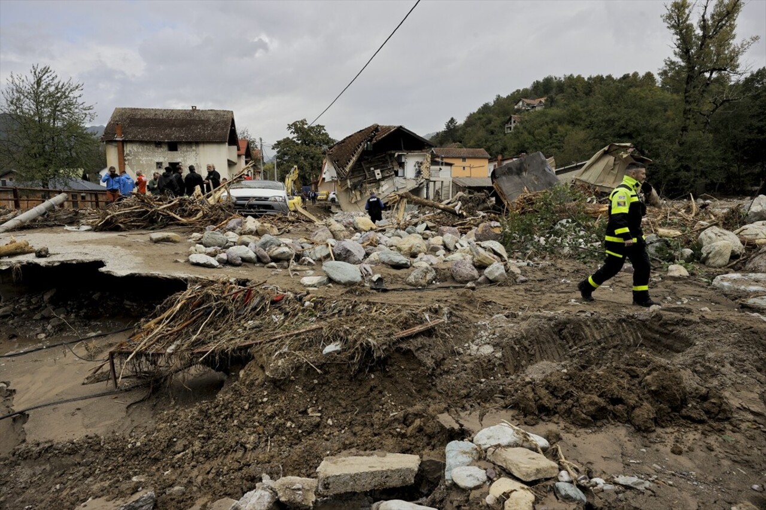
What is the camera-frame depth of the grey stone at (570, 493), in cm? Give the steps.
Edge pixels: (553, 488), (585, 496)
Actual span parallel to the image plane ≈ 16.2 cm
Apparent span = √((585 - 553)² + (496 - 488)²) = 33 px
Focal length ≈ 440 px
Depth = focal length · actual span / apparent span = 440 · 16.2 / 33 = 216.0 cm
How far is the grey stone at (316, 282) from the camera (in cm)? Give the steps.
Edge pixels: (299, 281), (328, 281)
Actual span parallel to the image plane ≈ 36.7 cm
Apparent span = 328 - 299 = 29 px
Depth = focal length · actual span / apparent span = 440 · 36.7 / 29 = 556.8 cm
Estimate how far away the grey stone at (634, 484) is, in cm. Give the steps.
Edge pixels: (613, 478), (651, 487)
Actual span parallel to the image plane ≈ 20.1 cm
Apparent span = √((651 - 613)² + (487 - 478)²) = 39 px
Depth = focal length · actual span / apparent span = 440 · 20.1 / 39 = 226.8 cm
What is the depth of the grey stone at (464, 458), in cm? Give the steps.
Edge pixels: (452, 440), (452, 481)
Actual span parallel to the image plane ≈ 23.7 cm
Apparent span = 481 - 440 = 41 px
Depth = focal length · actual span / apparent span = 440 · 23.7 / 41 = 254.3 cm
